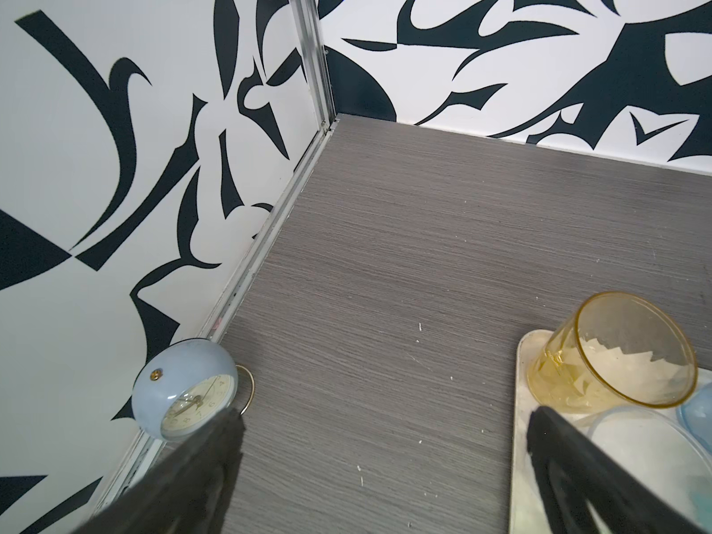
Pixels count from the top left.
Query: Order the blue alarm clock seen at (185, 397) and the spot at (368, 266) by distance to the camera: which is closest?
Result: the blue alarm clock seen at (185, 397)
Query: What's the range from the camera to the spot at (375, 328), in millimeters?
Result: 380 mm
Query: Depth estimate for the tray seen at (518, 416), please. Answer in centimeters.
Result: 31.2 cm
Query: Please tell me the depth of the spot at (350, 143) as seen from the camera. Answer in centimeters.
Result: 56.4 cm
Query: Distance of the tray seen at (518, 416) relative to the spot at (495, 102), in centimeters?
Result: 46.1 cm
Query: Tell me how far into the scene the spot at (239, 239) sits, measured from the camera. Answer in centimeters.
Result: 48.5 cm
